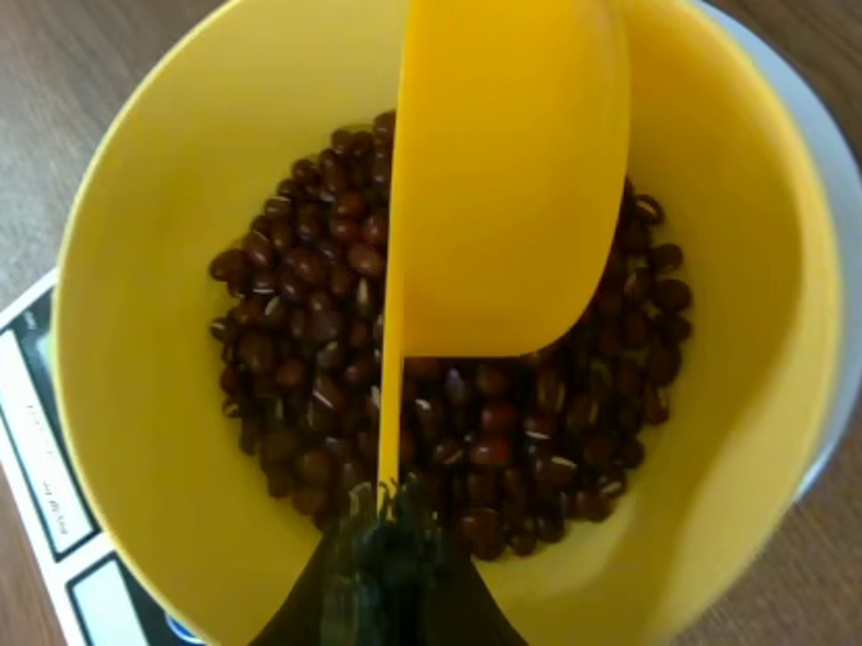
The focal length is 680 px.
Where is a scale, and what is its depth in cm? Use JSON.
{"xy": [110, 615], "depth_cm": 16.8}
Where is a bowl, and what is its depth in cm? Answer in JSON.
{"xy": [282, 73], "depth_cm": 13.7}
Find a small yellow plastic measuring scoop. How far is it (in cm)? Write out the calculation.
Pixel: (512, 129)
Edges: (392, 206), (613, 223)
Size in pixels = √((613 − 392)² + (223 − 206)²) = 222 px
True size ≈ 3.3 cm
Distance = focal length × true size / size in pixels = 680 × 3.3 / 222 = 10.1 cm
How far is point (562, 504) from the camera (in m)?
0.125
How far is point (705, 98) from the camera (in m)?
0.110
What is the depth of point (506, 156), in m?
0.093
